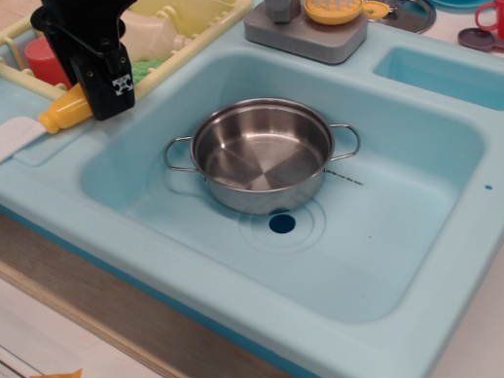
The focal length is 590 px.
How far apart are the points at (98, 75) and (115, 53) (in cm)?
2.6
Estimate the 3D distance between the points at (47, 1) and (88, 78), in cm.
4.5
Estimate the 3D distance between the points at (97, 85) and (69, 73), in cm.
6.4
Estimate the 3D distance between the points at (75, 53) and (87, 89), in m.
0.059
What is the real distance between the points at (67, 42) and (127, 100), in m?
0.054
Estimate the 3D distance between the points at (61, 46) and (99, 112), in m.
0.056
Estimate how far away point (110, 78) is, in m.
0.316
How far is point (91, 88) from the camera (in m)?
0.327
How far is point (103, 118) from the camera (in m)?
0.348
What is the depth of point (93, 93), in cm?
32.9
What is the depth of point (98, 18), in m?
0.321
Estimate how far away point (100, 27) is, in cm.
31.6
